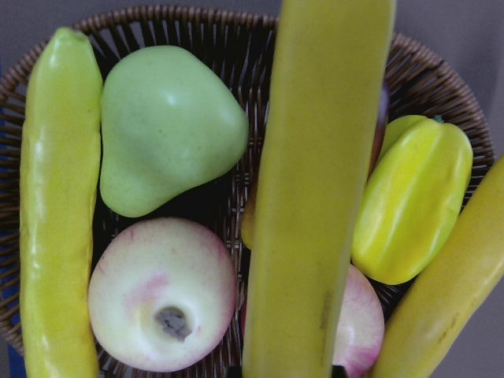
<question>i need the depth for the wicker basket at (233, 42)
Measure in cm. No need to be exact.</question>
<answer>around 19 cm</answer>
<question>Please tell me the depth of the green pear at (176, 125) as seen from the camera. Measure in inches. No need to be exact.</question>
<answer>around 6 in</answer>
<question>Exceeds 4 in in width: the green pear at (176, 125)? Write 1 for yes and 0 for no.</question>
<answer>0</answer>
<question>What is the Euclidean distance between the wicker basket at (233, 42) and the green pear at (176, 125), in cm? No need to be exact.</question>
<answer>around 7 cm</answer>
